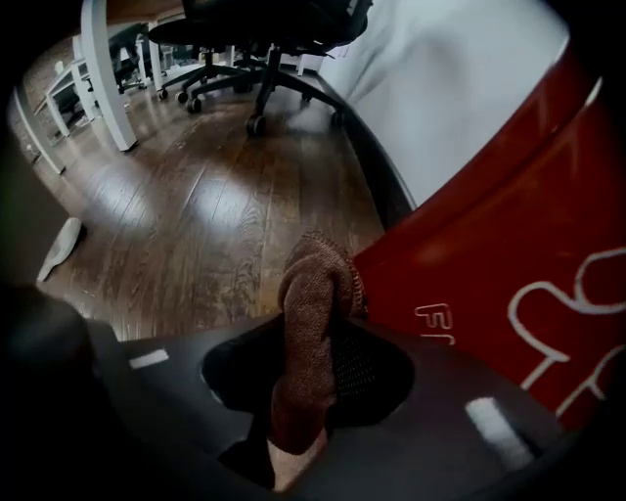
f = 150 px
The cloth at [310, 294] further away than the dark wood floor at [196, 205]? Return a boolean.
false
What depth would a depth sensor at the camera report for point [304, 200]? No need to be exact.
That's 28cm.
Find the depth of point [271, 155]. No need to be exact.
Somewhere near 31cm.
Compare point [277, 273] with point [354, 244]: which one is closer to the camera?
Point [277, 273].
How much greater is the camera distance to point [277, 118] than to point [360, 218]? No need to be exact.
11cm behind.
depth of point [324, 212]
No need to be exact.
The camera is 28cm from point [324, 212].
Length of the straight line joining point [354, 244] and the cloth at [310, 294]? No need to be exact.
Looks like 19cm.
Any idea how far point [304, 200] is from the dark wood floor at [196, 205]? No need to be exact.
20cm
